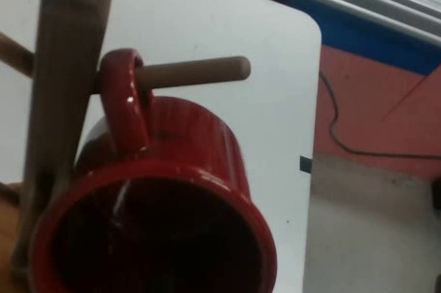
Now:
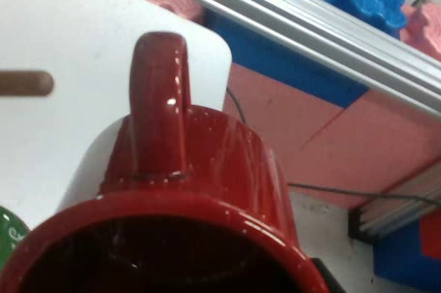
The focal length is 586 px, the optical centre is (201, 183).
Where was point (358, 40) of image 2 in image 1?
[440, 4]
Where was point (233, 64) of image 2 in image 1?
hidden
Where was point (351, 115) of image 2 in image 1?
[433, 83]
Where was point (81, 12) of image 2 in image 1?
[175, 4]
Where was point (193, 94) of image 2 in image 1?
[288, 73]
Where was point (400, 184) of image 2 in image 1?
out of view
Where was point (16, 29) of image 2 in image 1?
[120, 27]
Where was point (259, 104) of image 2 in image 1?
[336, 80]
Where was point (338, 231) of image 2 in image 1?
[423, 202]
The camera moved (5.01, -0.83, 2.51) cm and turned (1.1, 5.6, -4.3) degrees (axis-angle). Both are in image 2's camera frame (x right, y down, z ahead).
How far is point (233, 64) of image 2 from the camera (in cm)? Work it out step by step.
Match in image 1: hidden, so can't triangulate
Depth ≈ 105.6 cm
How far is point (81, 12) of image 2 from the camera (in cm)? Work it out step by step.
Match in image 1: (175, 4)
Lens distortion: small
With the camera's turn undone = (175, 4) rotated by (-1.1, -5.6, 4.3) degrees = (131, 11)
Shift in x = 131 − 81 = 50 px
Pixels from centre = 131 − 201 = -70 px
Depth = (focal length × move right − pixels from centre × move ahead) ÷ shift = (586 × 5.01 − (-70) × 2.51) ÷ 50 = (2935.86 − (-175.7)) ÷ 50 = 3111.56 ÷ 50 = 62.2 cm
